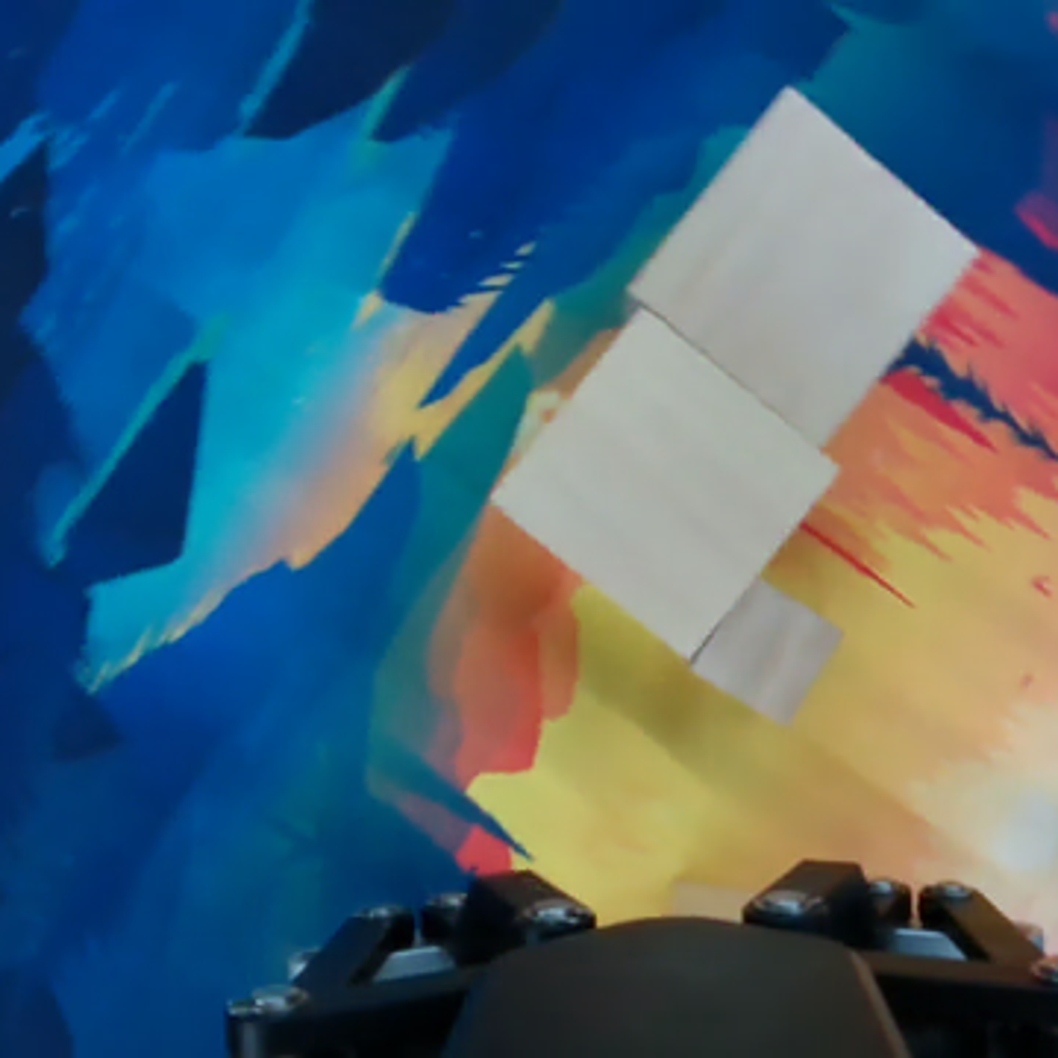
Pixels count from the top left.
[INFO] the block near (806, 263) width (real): 6 cm
